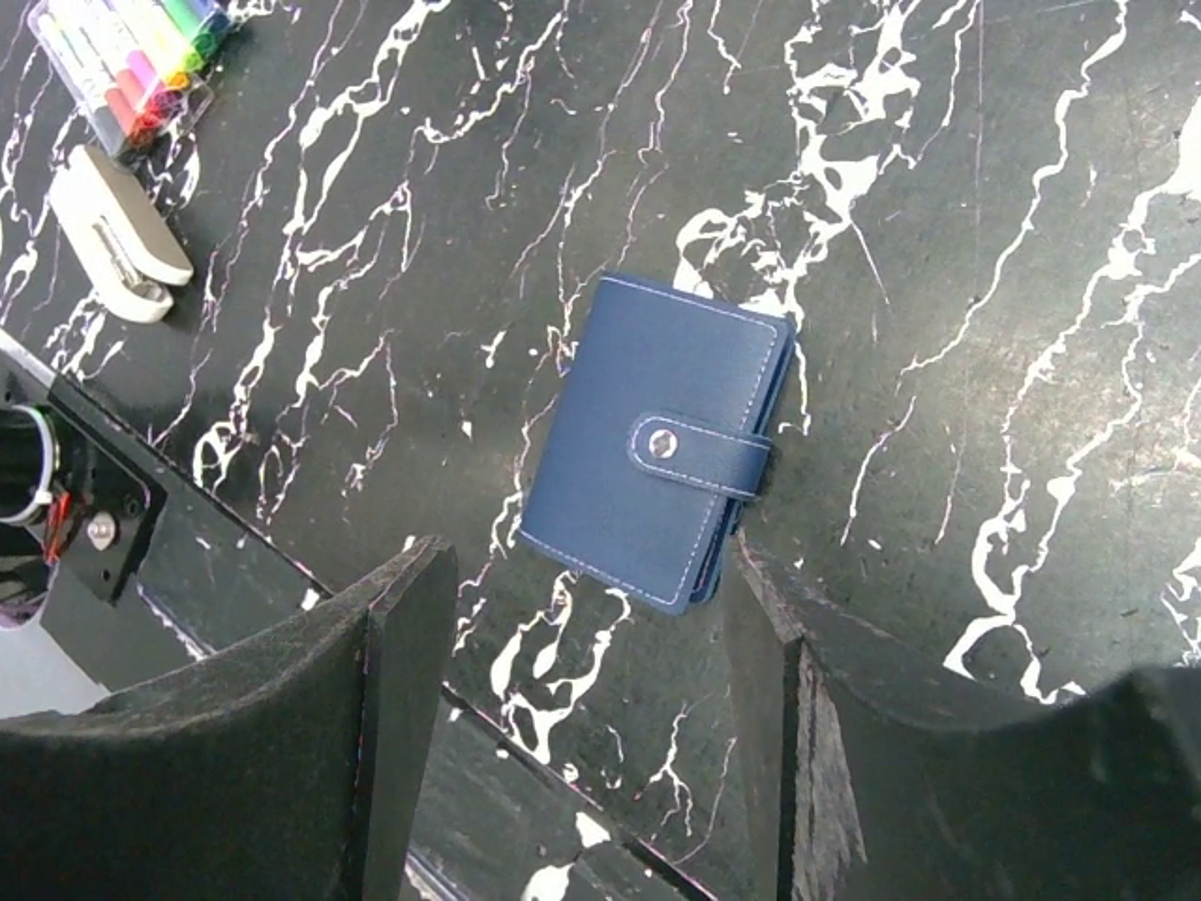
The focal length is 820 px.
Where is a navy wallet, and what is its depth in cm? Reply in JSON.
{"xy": [655, 455], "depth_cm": 27.3}
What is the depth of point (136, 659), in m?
0.418
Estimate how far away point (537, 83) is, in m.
0.337
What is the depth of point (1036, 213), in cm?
25.1
